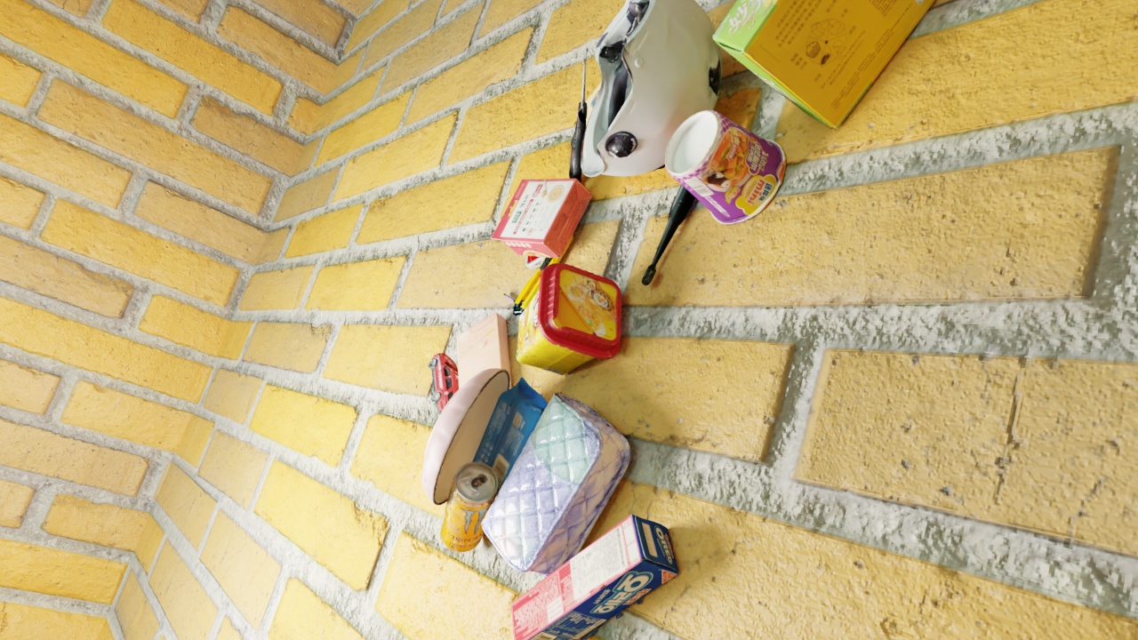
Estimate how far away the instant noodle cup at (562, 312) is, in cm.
104.7
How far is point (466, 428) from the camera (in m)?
1.031
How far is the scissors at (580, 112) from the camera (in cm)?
118.0
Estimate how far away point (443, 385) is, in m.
1.262
